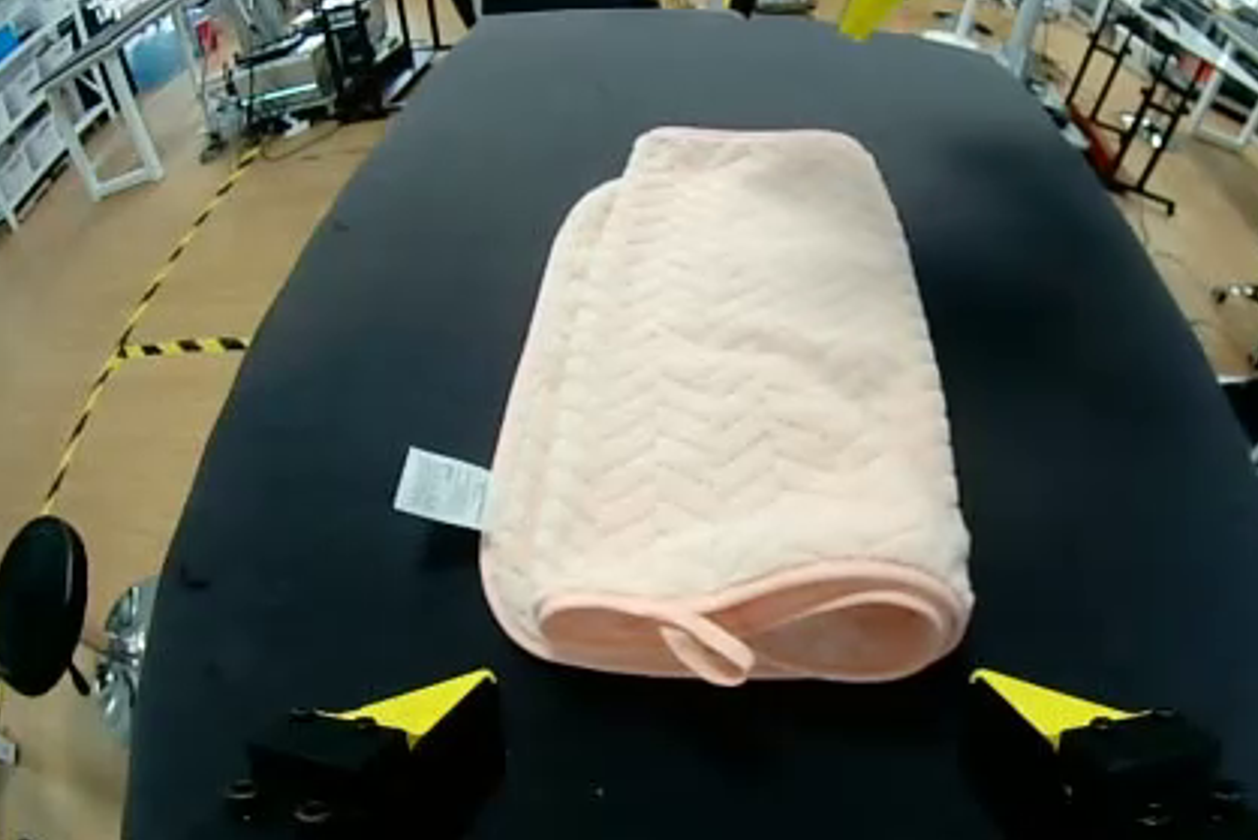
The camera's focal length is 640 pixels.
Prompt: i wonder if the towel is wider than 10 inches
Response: Nope.

